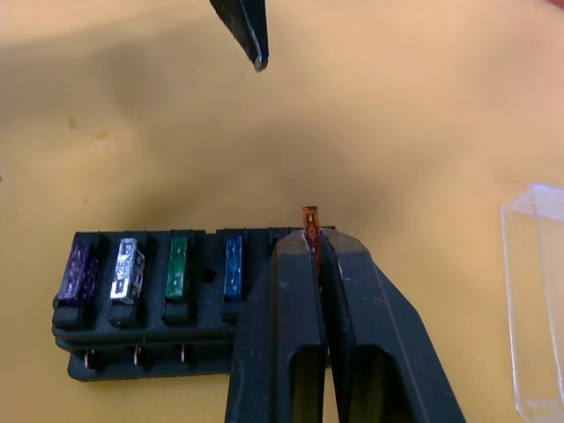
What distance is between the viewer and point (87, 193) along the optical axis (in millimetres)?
148

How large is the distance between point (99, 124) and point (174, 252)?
9.8 cm

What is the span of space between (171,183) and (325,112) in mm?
89

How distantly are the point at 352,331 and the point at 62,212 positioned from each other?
0.435 ft

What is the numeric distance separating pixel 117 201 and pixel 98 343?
0.063 meters

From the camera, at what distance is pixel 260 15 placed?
0.103m

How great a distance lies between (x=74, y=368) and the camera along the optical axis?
0.113 m

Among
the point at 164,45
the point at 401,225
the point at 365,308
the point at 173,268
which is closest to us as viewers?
the point at 365,308

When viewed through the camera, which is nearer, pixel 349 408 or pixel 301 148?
pixel 349 408

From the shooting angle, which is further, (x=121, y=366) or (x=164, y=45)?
(x=164, y=45)

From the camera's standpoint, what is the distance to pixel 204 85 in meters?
0.190

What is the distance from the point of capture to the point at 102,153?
0.161 meters

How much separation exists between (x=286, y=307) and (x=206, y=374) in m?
0.071

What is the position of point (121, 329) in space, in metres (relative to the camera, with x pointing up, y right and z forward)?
(-0.036, -0.049, 0.104)

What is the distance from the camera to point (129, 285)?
0.341 feet

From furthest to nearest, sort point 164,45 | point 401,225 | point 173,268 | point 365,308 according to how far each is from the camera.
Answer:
point 164,45 > point 401,225 > point 173,268 > point 365,308

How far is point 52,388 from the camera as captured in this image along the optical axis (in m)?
0.110

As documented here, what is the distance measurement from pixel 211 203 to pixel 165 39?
0.124m

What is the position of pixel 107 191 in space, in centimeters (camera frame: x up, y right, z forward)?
(0.8, -7.6, 15.0)

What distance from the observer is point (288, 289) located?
0.067 meters

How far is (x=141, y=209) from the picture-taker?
0.146 m

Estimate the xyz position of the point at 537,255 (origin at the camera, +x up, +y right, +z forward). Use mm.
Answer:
(-19, 108, 146)
